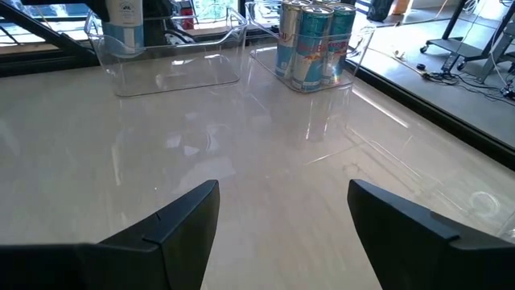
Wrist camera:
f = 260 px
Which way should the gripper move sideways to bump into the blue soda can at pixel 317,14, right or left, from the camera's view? Right.
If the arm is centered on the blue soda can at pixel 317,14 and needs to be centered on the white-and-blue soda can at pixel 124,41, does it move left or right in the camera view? Left.
